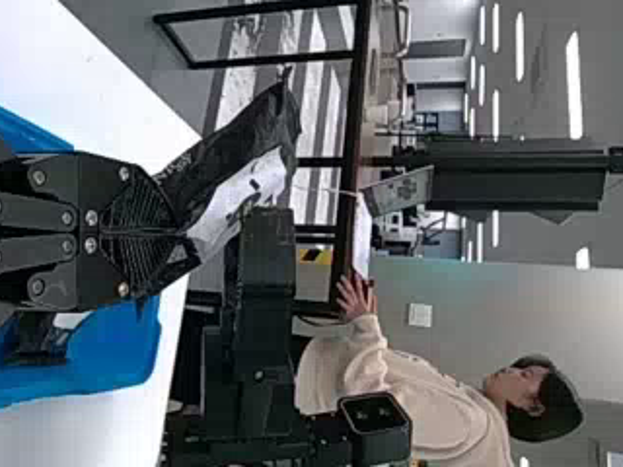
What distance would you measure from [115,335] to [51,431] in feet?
0.415

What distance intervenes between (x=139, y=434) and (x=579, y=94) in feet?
15.924

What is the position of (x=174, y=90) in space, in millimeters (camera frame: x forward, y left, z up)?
(1995, 655, 683)

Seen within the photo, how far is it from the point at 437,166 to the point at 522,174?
0.337 metres

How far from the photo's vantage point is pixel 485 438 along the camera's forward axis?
103.7 cm

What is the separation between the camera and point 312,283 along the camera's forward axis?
8.344 feet

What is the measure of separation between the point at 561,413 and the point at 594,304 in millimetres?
1183

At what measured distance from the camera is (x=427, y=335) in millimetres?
2266

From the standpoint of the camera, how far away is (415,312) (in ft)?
7.646

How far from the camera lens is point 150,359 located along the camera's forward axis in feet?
1.768

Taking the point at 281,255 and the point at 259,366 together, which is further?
the point at 259,366

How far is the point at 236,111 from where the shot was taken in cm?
264.5

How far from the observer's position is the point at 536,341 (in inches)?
81.73

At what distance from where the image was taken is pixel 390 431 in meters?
0.306

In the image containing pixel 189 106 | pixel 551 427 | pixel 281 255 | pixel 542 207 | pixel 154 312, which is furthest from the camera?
pixel 189 106

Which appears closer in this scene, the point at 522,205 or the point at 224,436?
the point at 224,436

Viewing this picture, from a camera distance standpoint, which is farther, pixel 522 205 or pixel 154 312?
pixel 522 205

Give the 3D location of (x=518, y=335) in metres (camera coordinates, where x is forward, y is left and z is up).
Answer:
(2.112, -1.038, -0.514)

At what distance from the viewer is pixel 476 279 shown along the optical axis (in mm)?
2280

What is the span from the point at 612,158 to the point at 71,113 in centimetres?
178.2

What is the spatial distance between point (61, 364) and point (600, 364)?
223.9 cm

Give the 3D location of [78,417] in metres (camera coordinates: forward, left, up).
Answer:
(0.536, 0.300, -0.237)

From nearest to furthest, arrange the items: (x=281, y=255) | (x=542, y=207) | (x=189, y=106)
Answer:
(x=281, y=255), (x=542, y=207), (x=189, y=106)
